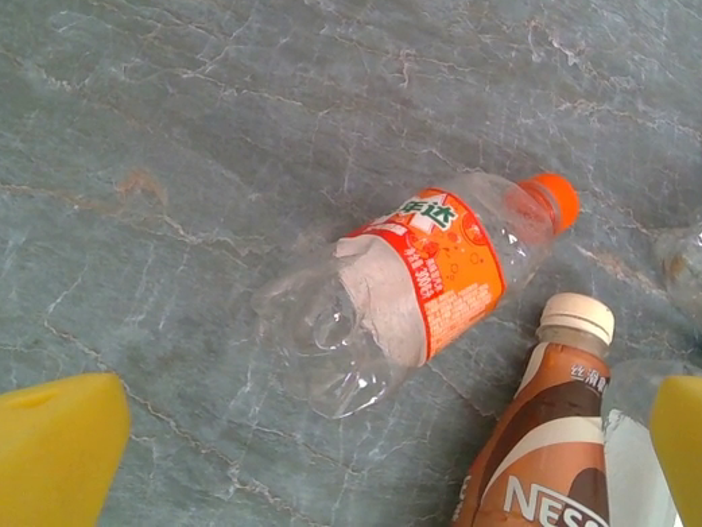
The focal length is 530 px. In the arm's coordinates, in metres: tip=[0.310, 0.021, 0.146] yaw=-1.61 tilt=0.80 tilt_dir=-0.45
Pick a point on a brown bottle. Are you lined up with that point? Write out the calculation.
Brown bottle: at (550, 448)
Spot straight below the gripper: (267, 372)
Gap right in the image: about 0.101 m
Gap up in the image: about -0.028 m
Image right, in the arm's axes = (cos(yaw), sin(yaw)) = (cos(-1.61), sin(-1.61)) = (-0.039, -0.999)
Image up, in the arm's axes = (-sin(yaw), cos(yaw)) = (0.999, -0.039)
Move = gap right * image right + gap up * image up = 0.101 * (-0.039, -0.999) + (-0.028) * (0.999, -0.039) = (-0.032, -0.100) m
Goal = tip + move = (0.310, 0.021) + (-0.032, -0.100) = (0.278, -0.079) m
Distance to move = sqrt((-0.032)^2 + (-0.100)^2) = 0.105 m
Lined up (within 0.02 m)? 0.105 >= 0.02, so no
